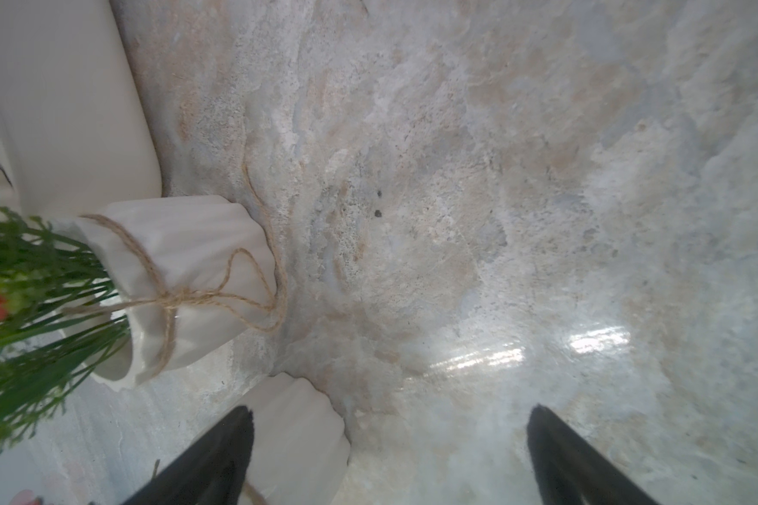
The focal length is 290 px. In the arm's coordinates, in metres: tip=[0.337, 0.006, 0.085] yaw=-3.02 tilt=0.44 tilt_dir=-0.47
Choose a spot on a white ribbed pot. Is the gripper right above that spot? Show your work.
White ribbed pot: at (190, 231)
Going straight down, the gripper lands at: (449, 318)
Offset right in the picture ≈ -0.139 m
Offset up in the picture ≈ 0.046 m
Picture right, in the arm's axes = (cos(yaw), sin(yaw)) = (cos(-3.02), sin(-3.02)) = (-0.993, -0.121)
Picture up, in the arm's axes = (-sin(yaw), cos(yaw)) = (0.121, -0.993)
Move = offset right × picture right + offset up × picture up = -0.139 × (-0.993, -0.121) + 0.046 × (0.121, -0.993) = (0.144, -0.029) m
Goal = tip + move = (0.337, 0.006) + (0.144, -0.029) = (0.481, -0.023) m
Length of the move = √(0.144² + (-0.029)²) = 0.147 m
Lined up (within 0.02 m)? 0.147 ≥ 0.02, so no
